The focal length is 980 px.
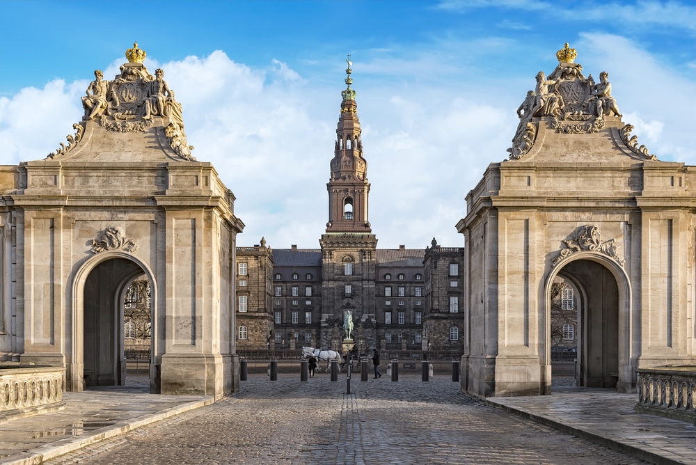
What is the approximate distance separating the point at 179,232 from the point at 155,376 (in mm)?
4424

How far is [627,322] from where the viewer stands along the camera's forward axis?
3025 centimetres

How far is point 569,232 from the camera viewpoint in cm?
3042

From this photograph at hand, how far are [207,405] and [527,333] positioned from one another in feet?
32.5

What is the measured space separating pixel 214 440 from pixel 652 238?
1756 cm

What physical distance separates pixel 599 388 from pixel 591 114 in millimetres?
9411

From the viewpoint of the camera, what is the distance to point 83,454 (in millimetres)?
15203

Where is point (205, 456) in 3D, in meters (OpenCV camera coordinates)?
(-2.22, 3.49, 15.33)

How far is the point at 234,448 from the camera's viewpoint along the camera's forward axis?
16312 millimetres

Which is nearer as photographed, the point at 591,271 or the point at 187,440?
the point at 187,440

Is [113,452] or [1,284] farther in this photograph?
[1,284]

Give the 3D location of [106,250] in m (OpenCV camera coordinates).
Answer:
(-7.46, 0.57, 30.41)

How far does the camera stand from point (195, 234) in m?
30.0

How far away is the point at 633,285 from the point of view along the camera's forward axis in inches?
1192

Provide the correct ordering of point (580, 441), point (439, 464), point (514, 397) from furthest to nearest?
1. point (514, 397)
2. point (580, 441)
3. point (439, 464)

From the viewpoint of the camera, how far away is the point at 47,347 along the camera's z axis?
30.0 meters

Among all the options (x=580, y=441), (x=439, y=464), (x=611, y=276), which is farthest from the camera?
(x=611, y=276)

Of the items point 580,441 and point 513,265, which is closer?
point 580,441

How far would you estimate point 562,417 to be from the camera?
2088cm

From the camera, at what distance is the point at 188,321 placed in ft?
98.0

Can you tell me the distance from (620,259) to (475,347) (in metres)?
5.87

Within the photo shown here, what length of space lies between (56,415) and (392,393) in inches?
588

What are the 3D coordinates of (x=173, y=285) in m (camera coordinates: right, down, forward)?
(-5.32, 1.60, 30.00)
